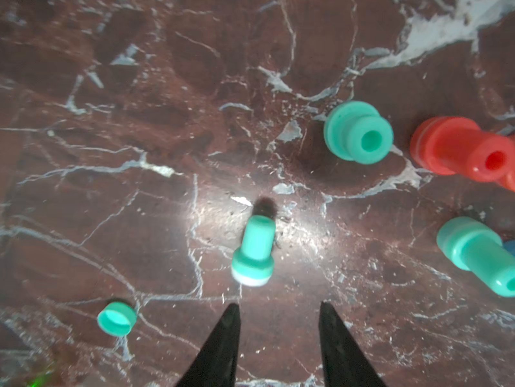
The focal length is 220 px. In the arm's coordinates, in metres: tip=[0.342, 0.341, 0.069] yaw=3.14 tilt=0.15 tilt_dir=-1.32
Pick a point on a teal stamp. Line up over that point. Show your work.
Teal stamp: at (252, 249)
Where the gripper would land: (283, 244)
Offset right in the image ≈ -0.017 m
Offset up in the image ≈ 0.007 m (measured in the arm's xy plane; from this camera angle, the point appears below the landing spot)
Image right, in the arm's axes = (cos(yaw), sin(yaw)) = (cos(3.14), sin(3.14)) = (-1.000, 0.002)
Image up, in the arm's axes = (-sin(yaw), cos(yaw)) = (-0.002, -1.000)
Move = offset right × image right + offset up × image up = -0.017 × (-1.000, 0.002) + 0.007 × (-0.002, -1.000) = (0.017, -0.007) m
New position = tip + move = (0.342, 0.341) + (0.017, -0.007) = (0.359, 0.334) m
Distance to move = √(0.017² + (-0.007)²) = 0.018 m
Lined up already (within 0.02 m)? 0.018 < 0.02, so yes
